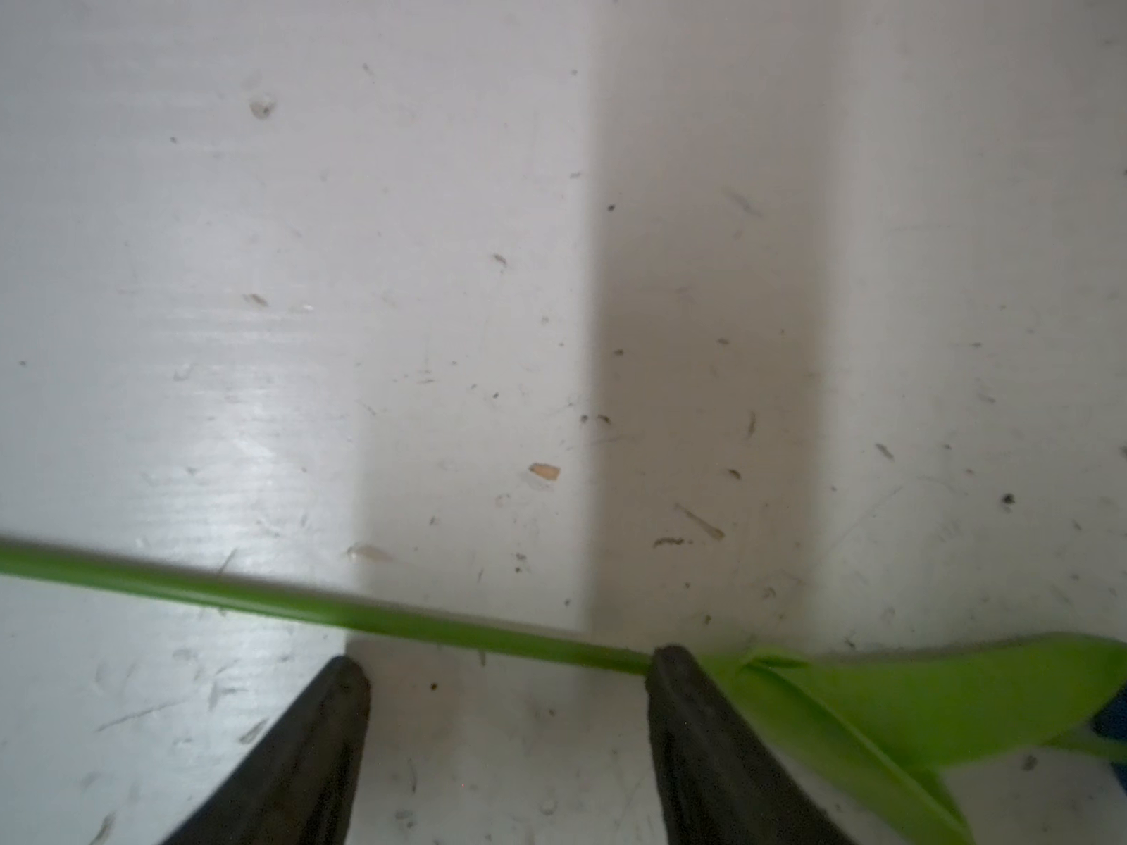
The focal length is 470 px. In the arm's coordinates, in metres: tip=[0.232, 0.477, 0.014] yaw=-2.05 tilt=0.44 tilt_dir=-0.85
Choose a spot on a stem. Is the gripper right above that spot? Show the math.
Stem: pixel (91, 570)
Spot straight below the gripper: (497, 666)
Gap right in the image: about -0.078 m
Gap up in the image: about 0.022 m
Image right, in the arm's axes = (cos(yaw), sin(yaw)) = (cos(-2.05), sin(-2.05)) = (-0.461, -0.887)
Image up, in the arm's axes = (-sin(yaw), cos(yaw)) = (0.887, -0.461)
Move = gap right * image right + gap up * image up = -0.078 * (-0.461, -0.887) + 0.022 * (0.887, -0.461) = (0.055, 0.059) m
Target = tip + move = (0.232, 0.477) + (0.055, 0.059) = (0.287, 0.536) m
Distance to move = sqrt(0.055^2 + 0.059^2) = 0.081 m
Lined up (within 0.02 m)? 0.081 >= 0.02, so no
